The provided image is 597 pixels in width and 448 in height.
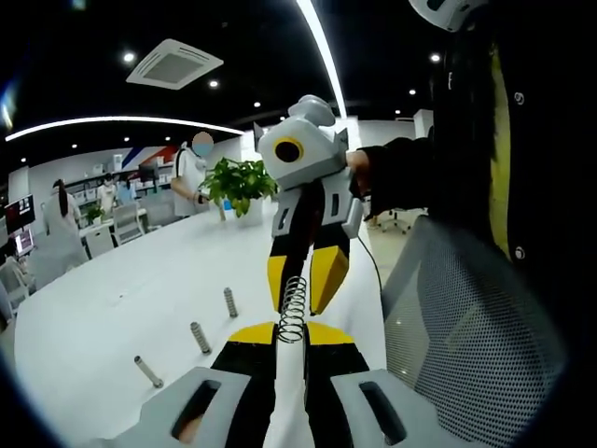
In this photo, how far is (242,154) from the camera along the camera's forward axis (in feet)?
18.72

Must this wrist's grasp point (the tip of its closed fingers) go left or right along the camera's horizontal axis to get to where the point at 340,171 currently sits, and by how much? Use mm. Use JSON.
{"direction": "right", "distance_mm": 41}

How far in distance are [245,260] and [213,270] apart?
3.82 inches

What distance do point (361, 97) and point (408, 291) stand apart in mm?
4970

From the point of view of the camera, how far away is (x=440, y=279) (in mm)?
200

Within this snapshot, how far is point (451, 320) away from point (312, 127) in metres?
0.25

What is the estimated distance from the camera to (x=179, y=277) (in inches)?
17.85

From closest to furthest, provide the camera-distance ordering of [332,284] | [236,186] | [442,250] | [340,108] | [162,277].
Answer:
1. [332,284]
2. [442,250]
3. [162,277]
4. [236,186]
5. [340,108]

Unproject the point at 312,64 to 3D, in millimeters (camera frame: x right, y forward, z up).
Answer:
(313, 2527, 2911)

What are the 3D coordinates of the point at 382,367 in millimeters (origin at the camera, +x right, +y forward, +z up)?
(112, 187, -171)

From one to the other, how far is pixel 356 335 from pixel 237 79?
4154mm

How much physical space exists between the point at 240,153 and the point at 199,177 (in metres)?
4.78

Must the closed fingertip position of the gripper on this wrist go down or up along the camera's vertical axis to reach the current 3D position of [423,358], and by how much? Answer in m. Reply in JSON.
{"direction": "down", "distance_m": 0.092}

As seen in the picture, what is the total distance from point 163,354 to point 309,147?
1.122ft

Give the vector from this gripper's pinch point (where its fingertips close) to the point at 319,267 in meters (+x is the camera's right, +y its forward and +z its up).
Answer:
(0.014, 0.022, 0.033)

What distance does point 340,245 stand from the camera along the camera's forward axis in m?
0.14

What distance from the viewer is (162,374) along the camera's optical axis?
0.17 metres

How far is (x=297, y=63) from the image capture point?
248.9cm

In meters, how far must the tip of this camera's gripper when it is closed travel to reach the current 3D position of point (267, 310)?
0.23

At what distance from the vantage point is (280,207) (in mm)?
205

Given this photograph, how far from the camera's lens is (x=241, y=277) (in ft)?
1.47

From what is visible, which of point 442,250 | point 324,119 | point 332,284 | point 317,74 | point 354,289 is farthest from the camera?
point 317,74

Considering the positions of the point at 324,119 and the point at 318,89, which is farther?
the point at 318,89

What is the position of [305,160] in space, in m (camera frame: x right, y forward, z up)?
(0.011, 0.175, 0.066)

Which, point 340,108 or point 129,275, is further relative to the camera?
point 340,108

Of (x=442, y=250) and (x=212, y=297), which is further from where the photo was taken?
(x=212, y=297)

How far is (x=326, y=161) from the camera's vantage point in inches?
6.82
